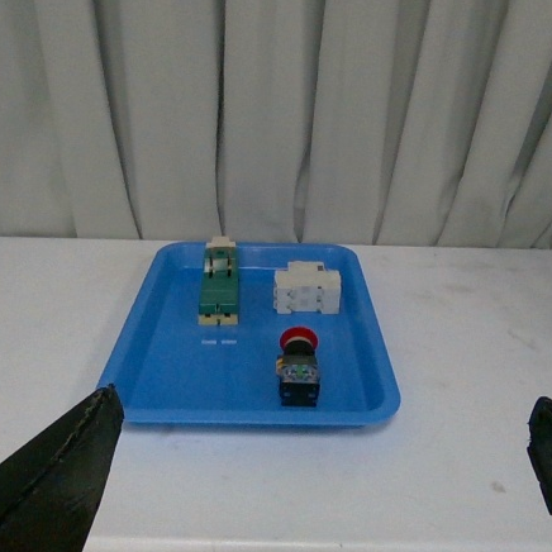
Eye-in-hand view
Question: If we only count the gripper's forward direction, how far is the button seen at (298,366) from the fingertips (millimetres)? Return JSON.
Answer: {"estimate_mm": 283}

